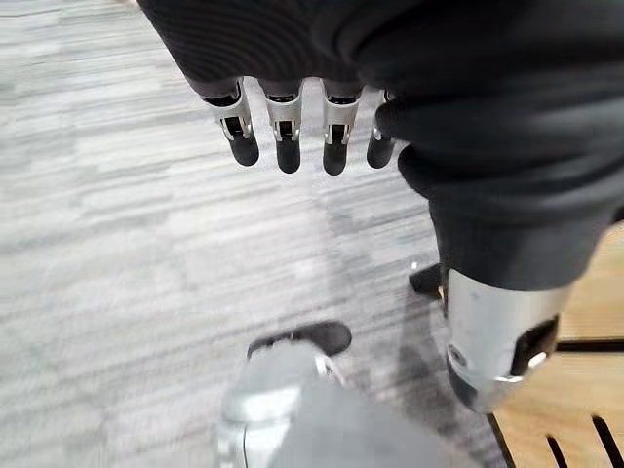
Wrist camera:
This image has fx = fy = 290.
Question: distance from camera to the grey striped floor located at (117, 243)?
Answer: 60.6 cm

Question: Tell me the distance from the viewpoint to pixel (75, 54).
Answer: 80.6 cm

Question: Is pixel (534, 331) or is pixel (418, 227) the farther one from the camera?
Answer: pixel (418, 227)

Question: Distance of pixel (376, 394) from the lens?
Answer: 55.0 cm

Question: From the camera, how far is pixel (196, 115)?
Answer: 74.9 cm

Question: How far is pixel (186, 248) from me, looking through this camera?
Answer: 60.5 cm

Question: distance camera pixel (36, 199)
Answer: 63.5 cm

